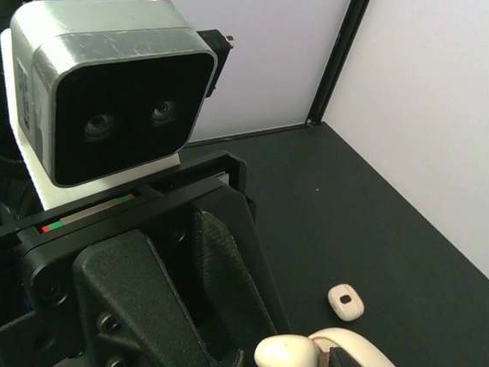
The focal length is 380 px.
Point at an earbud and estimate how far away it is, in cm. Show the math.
Pixel: (284, 350)
Edge pixels: (255, 350), (318, 350)
Size in pixels = 318 - 255 = 63 px
True size: about 1.7 cm
Depth = focal length * true size / size in pixels = 380 * 1.7 / 63 = 10.3 cm
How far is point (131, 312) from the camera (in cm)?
10.0
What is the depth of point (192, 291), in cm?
13.0
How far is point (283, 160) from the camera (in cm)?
81.5
